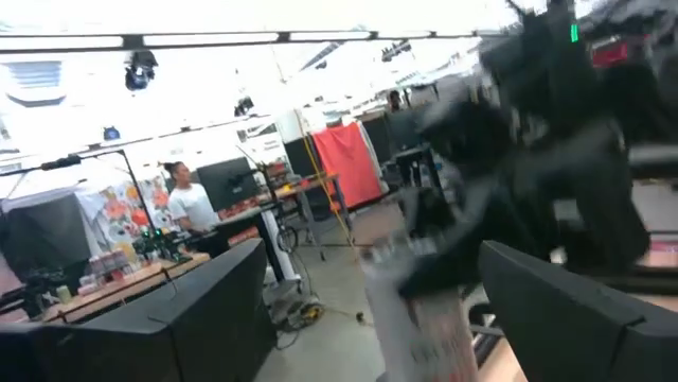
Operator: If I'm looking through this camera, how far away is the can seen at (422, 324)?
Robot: 19.2 cm
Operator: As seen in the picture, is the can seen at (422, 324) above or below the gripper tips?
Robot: below
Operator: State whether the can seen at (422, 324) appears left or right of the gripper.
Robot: right
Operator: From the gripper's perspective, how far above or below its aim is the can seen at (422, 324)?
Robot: down: 7.9 cm
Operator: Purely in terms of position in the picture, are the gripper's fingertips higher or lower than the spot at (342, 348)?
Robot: higher
